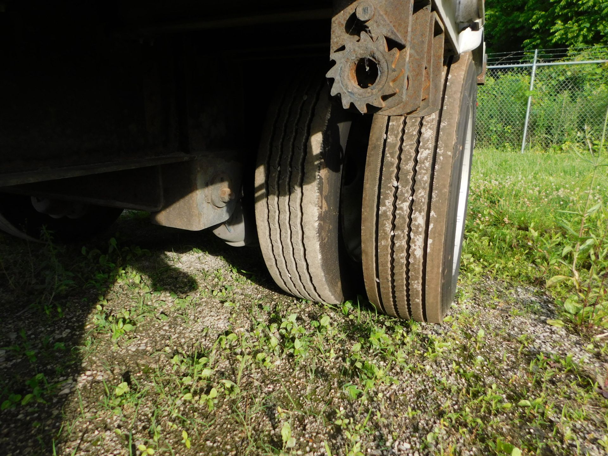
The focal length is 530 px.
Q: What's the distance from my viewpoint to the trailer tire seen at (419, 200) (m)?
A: 1.810
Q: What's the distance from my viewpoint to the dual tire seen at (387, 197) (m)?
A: 1.850
